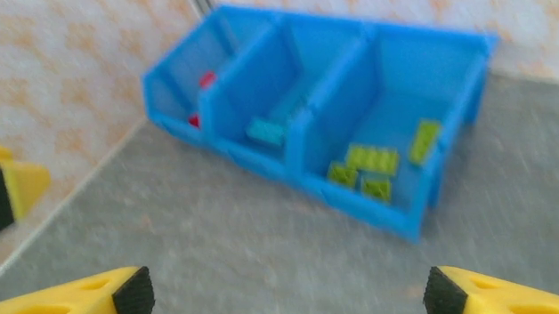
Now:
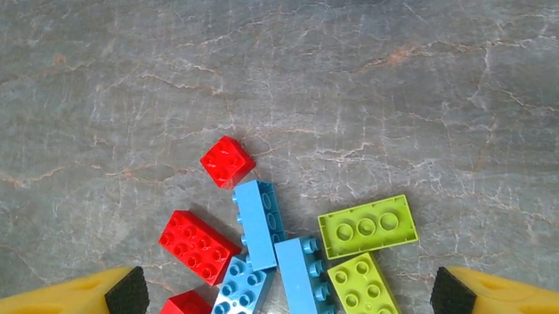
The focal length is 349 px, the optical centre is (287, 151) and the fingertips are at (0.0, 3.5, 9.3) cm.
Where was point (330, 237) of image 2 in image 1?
out of view
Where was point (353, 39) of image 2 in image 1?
[381, 269]
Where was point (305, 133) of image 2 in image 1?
out of view
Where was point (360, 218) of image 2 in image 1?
out of view
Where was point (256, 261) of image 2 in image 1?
out of view
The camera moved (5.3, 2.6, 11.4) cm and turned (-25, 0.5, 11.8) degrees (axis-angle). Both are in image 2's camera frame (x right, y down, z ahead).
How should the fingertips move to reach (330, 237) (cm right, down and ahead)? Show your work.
Same point in image 1: out of view, so can't triangulate
Depth ≈ 25.6 cm
Right of the camera = (x - centre x) * depth / focal length = (330 - 287) * 25.6 / 349 = 3.2 cm
Down from the camera = (y - centre y) * depth / focal length = (237 - 151) * 25.6 / 349 = 6.3 cm
Offset = (right, down, depth) - fingertips = (3.2, 6.3, 25.6) - (0.0, 3.5, 9.3) = (3.2, 2.8, 16.3) cm
Would the fingertips close on that exact spot? no
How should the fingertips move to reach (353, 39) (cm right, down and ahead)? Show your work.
Same point in image 1: (381, 269)
Lens distortion: small
Corrected for the turn = (381, 269) rotated by (25, -0.5, -11.8) degrees = (380, 93)
Disparity in y = 93 - 39 = 54 px
Pixels from centre = 93 - 151 = -58 px
Depth = (focal length * move down - pixels from centre * move ahead) / disparity = (349 * 2.6 - (-58) * 11.4) / 54 = (907.4 - (-661.2)) / 54 = 1568.6 / 54 = 29.0 cm
Right of the camera = (x - centre x) * depth / focal length = (353 - 287) * 29.0 / 349 = 5.5 cm
Down from the camera = (y - centre y) * depth / focal length = (39 - 151) * 29.0 / 349 = -9.3 cm
Offset = (right, down, depth) - fingertips = (5.5, -9.3, 29.0) - (0.0, 3.5, 9.3) = (5.5, -12.8, 19.7) cm
Would the fingertips close on that exact spot? no
